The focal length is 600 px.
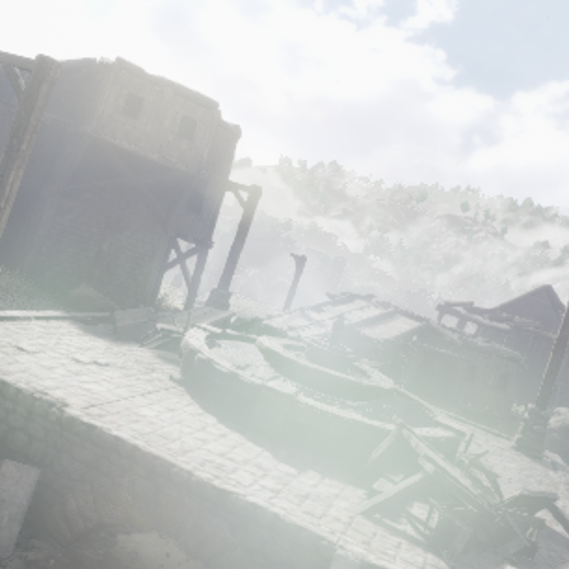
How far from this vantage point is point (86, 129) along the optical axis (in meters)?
22.3

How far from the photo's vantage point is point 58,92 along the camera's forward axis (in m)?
30.0

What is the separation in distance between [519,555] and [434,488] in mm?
1966

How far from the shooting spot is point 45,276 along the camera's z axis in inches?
970

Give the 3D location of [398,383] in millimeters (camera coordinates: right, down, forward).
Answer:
(5226, 4469, 27379)

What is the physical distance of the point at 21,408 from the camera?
27.2 feet

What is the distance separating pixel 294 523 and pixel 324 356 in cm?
579

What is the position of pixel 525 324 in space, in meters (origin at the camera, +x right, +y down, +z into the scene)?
(15.45, 2.49, 38.09)

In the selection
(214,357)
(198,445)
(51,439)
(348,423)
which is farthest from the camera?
(214,357)

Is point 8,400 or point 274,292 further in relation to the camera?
point 274,292

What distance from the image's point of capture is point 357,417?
10349mm

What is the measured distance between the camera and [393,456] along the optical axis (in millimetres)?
10541

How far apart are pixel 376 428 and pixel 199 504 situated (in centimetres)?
377

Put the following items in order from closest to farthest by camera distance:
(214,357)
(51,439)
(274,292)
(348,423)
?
(51,439)
(348,423)
(214,357)
(274,292)

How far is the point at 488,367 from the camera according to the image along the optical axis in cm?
2921

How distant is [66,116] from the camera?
2412cm

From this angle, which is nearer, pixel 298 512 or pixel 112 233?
pixel 298 512

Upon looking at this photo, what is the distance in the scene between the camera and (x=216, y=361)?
436 inches

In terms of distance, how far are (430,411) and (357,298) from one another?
2163 cm

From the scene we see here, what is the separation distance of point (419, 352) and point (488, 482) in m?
14.4

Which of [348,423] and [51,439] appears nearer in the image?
[51,439]

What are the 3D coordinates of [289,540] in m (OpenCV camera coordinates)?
(0.06, 2.92, 7.06)

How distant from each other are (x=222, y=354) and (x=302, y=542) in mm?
6402
